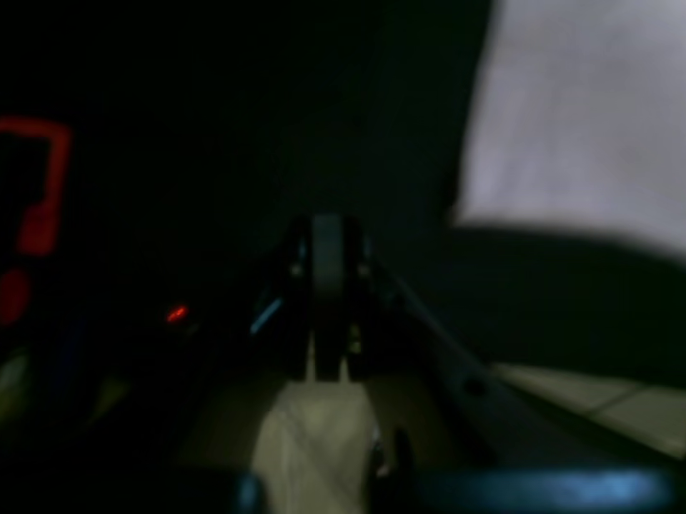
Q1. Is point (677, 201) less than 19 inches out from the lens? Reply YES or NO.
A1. YES.

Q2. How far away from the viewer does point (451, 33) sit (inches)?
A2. Roughly 8.0 inches from the viewpoint.

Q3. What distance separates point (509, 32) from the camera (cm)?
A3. Close to 20.6 centimeters.

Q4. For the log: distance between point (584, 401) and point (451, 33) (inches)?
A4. I get 8.1 inches.

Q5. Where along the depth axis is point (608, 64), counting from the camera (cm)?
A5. It's about 21.5 centimeters away.

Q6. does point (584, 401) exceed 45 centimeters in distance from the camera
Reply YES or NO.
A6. NO.

